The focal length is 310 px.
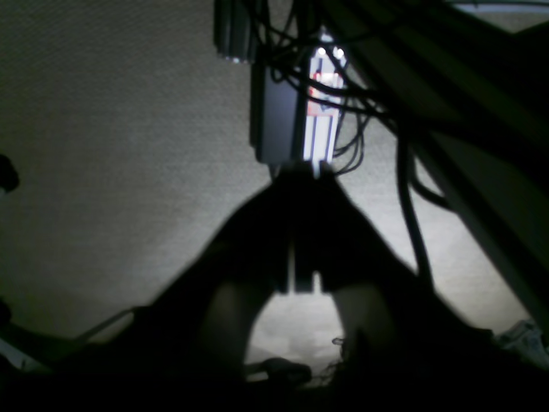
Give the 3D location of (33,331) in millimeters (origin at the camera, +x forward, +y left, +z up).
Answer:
(1133, 820, -431)

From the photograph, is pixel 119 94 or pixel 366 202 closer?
pixel 119 94

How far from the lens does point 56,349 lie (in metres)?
1.196

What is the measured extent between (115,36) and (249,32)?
0.229m

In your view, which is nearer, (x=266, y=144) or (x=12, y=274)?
(x=266, y=144)

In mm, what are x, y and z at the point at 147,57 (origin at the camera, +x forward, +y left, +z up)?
(564, 218, 258)

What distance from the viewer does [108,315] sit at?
1.084 meters

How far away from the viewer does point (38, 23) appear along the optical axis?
532mm

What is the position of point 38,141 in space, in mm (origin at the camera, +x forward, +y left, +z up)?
(664, 467, 128)

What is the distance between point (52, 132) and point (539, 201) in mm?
775

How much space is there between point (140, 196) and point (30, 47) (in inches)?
13.03

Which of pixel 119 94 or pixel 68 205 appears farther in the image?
pixel 68 205

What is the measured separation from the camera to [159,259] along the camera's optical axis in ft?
2.990

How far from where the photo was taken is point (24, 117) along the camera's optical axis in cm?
63.2

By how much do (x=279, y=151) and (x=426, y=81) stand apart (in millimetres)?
450

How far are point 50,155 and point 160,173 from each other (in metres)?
0.212

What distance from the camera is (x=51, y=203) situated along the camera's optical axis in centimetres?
76.4

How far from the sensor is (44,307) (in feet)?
3.421

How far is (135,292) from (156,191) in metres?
0.429

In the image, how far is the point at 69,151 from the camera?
0.678m

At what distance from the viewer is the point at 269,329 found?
3.830 ft
